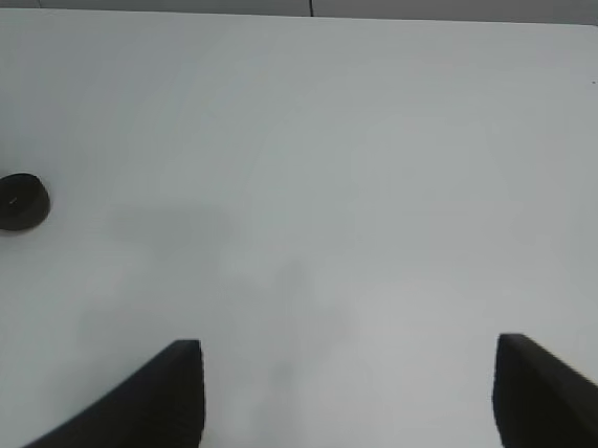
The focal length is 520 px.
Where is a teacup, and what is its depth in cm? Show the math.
Pixel: (21, 202)
Opposite edges: (25, 173), (25, 230)
Size in pixels = 230 − 173 = 57 px
Actual size ≈ 4.8 cm
Depth = focal length × actual size ÷ size in pixels = 520 × 4.8 ÷ 57 = 43.8 cm
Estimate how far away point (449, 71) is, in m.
0.551
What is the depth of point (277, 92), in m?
0.524
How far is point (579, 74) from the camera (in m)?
0.552
